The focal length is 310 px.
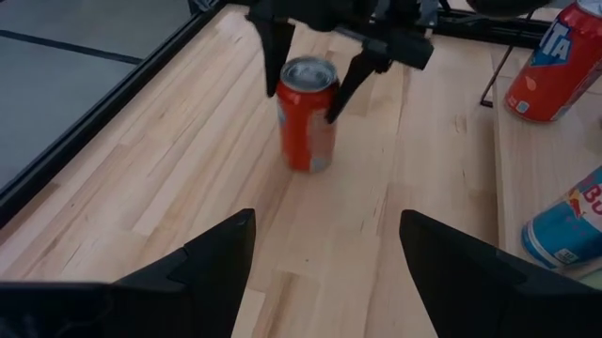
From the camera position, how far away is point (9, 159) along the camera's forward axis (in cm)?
146.0

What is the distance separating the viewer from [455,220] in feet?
1.091

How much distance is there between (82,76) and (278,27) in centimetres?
217.8

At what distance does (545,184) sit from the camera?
30.8 cm

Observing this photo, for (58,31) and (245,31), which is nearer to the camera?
(245,31)

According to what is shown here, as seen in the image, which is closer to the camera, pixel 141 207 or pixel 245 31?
pixel 141 207

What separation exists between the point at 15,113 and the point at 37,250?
194.5 centimetres

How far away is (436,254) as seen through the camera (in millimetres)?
83

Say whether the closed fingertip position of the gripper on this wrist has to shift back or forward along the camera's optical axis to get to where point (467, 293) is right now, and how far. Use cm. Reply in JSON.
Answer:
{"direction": "back", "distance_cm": 4.0}

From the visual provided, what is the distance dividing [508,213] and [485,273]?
274 mm

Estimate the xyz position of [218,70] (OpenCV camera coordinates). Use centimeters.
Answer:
(-13.9, -16.6, 49.8)

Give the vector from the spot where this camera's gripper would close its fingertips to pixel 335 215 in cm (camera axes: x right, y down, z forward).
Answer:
(2.5, 2.9, 22.6)

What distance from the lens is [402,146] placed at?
39.7cm

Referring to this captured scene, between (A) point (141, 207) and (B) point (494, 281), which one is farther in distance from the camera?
(A) point (141, 207)

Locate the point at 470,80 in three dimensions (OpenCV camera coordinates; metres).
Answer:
(0.271, -0.148, 0.488)

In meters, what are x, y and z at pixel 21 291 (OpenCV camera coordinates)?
(-0.032, 0.014, 0.034)

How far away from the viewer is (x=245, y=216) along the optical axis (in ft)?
0.321

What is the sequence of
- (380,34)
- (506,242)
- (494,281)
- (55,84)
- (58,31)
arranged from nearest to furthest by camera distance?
(494,281) < (380,34) < (506,242) < (55,84) < (58,31)

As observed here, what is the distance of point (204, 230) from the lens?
322 millimetres

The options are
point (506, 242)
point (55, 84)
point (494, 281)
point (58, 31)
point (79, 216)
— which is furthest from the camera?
point (58, 31)

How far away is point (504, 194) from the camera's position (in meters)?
0.301

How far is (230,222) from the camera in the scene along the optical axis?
9.2 centimetres

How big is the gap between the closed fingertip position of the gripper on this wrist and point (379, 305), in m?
0.206

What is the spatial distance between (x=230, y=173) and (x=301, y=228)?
0.370ft

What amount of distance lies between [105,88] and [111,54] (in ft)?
1.282

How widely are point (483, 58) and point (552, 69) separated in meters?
0.240

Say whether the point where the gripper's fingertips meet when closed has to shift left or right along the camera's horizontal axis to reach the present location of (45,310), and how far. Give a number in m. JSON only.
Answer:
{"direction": "left", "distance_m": 0.040}
